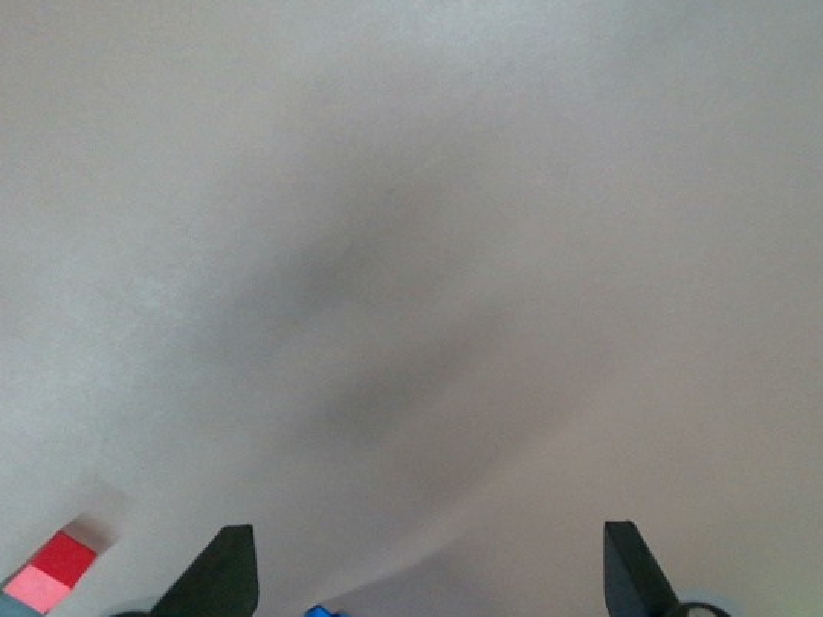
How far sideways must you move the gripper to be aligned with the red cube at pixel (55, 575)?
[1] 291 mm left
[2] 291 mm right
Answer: [1] 291 mm left
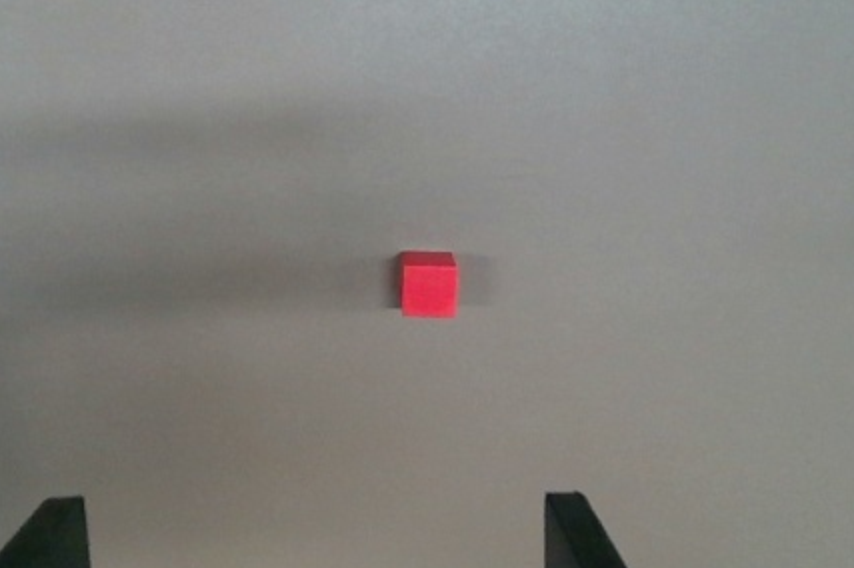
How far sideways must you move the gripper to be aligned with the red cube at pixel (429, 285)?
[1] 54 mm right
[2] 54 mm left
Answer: [1] 54 mm right
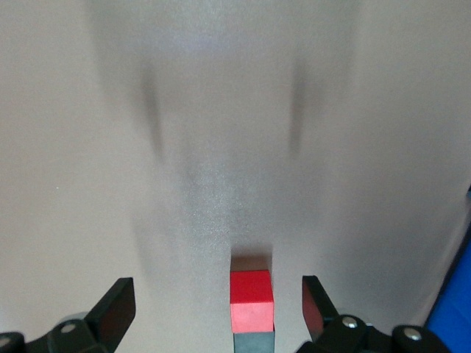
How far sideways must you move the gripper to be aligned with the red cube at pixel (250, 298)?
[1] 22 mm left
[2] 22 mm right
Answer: [2] 22 mm right
